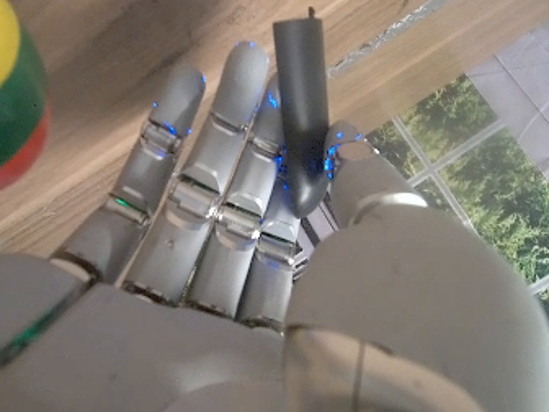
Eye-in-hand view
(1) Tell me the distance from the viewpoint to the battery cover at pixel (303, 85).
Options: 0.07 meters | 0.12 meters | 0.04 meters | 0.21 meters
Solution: 0.12 meters
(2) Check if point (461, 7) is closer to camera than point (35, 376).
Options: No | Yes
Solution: No
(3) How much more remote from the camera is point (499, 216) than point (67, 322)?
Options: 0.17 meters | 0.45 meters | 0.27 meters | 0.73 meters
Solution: 0.45 meters
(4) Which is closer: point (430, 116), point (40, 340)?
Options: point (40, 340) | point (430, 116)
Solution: point (40, 340)
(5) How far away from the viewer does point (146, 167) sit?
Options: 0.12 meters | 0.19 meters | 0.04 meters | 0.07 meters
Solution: 0.12 meters
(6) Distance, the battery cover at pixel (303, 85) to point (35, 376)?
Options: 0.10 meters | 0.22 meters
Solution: 0.10 meters
